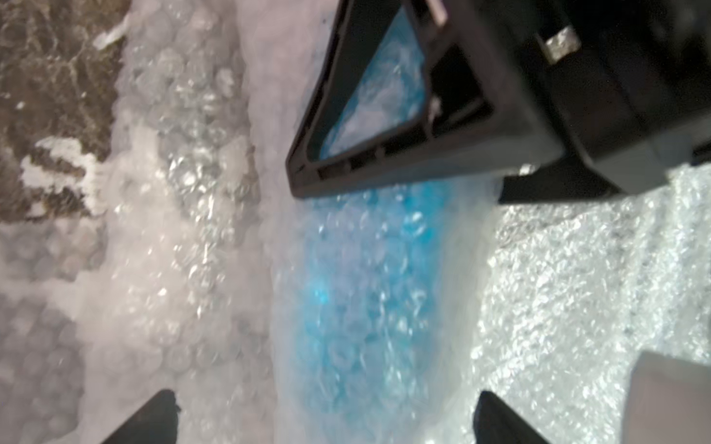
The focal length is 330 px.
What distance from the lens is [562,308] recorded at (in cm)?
19.5

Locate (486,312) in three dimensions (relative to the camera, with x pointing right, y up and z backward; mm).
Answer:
(69, -45, -182)

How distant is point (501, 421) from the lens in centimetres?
8.7

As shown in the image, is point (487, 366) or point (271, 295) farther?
point (487, 366)

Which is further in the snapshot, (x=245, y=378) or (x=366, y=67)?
(x=245, y=378)

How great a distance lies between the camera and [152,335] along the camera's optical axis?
0.14 metres

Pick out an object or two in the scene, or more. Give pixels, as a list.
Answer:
- bright blue wine bottle [353, 310]

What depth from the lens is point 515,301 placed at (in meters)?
0.19

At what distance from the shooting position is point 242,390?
0.15m

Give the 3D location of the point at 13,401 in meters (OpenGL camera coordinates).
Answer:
(-0.146, -0.072, -0.124)

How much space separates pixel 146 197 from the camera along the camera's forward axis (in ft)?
0.42

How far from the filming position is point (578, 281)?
0.641 feet

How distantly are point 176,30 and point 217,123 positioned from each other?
0.119 ft

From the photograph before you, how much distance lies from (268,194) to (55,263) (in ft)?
0.30

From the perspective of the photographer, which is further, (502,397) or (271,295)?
(502,397)

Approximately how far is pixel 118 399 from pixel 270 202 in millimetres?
108

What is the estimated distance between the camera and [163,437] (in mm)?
79

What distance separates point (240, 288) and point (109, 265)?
0.06m
